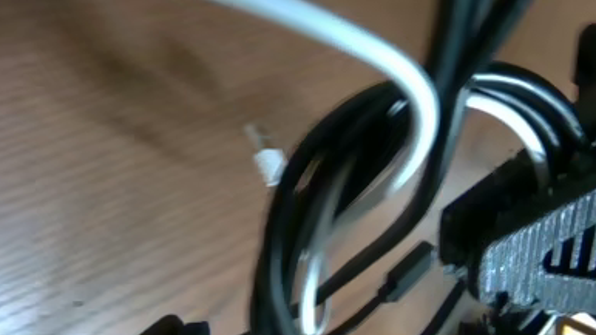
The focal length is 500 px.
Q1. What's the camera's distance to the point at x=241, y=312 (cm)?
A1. 27.4 centimetres

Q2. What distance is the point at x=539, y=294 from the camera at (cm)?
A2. 10.0 centimetres

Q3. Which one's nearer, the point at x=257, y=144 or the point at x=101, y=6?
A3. the point at x=101, y=6

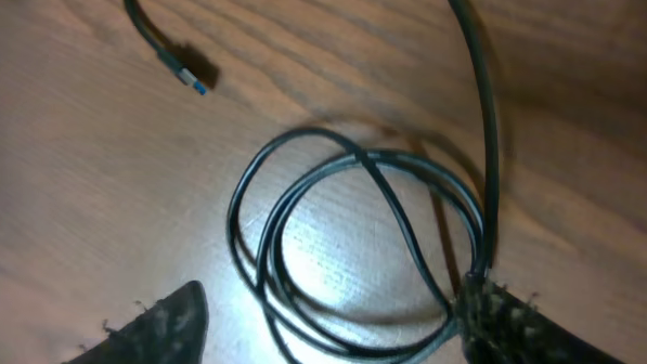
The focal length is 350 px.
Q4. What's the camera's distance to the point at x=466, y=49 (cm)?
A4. 16.0 centimetres

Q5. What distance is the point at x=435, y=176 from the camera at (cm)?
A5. 16.9 centimetres

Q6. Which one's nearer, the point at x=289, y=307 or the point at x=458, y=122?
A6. the point at x=458, y=122

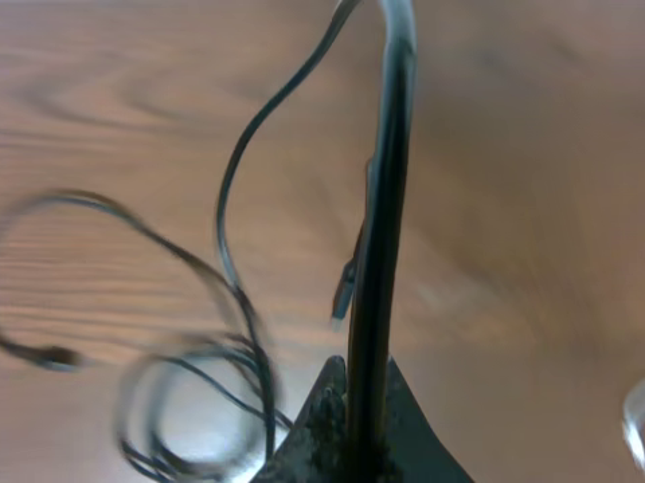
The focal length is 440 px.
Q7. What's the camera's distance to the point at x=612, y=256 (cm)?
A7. 37.8 centimetres

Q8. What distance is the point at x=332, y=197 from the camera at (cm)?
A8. 39.5 centimetres

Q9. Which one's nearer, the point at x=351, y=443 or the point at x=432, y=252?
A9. the point at x=351, y=443

